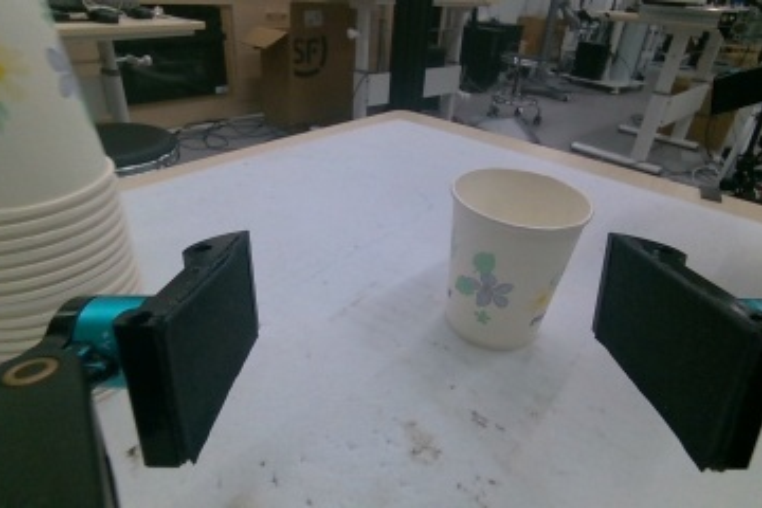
If you covered the half of the photo that doesn't show the white paper cup @ (521,212), which half would stay visible, right or left?
right
To guard the white paper cup @ (521,212) against a sideways collision with the topmost cup @ (20,147), on which side of the white paper cup @ (521,212) should a bumper go, left or right?
left
Leaving out the nearer of the topmost cup @ (20,147) and the white paper cup @ (521,212) to the camera, is the topmost cup @ (20,147) the one left?
no
